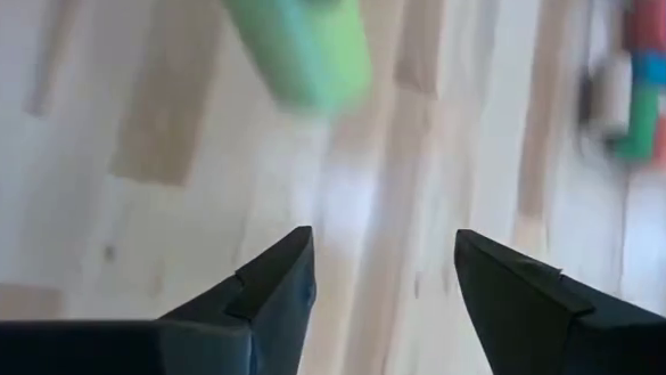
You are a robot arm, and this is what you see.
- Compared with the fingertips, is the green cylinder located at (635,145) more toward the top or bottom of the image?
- top
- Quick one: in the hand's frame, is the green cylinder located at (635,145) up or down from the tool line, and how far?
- down: 0.033 m
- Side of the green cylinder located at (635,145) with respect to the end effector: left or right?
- right
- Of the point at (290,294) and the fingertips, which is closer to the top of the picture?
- the fingertips
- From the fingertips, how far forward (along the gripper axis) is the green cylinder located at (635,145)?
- ~0.231 m
